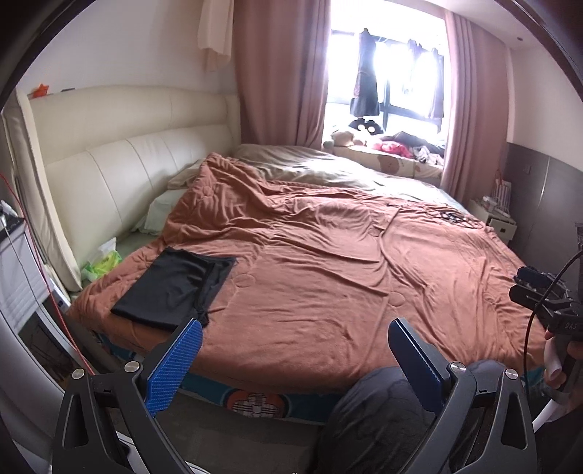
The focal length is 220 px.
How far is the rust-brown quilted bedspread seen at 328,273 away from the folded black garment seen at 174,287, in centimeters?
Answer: 39.8 centimeters.
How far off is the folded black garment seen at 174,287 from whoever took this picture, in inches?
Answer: 19.4 inches.
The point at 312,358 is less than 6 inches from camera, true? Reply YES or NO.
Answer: NO.
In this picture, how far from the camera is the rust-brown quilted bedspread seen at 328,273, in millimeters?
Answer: 588 millimeters.
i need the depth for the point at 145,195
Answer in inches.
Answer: 29.3 inches.
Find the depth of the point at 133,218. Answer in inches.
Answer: 27.9 inches.
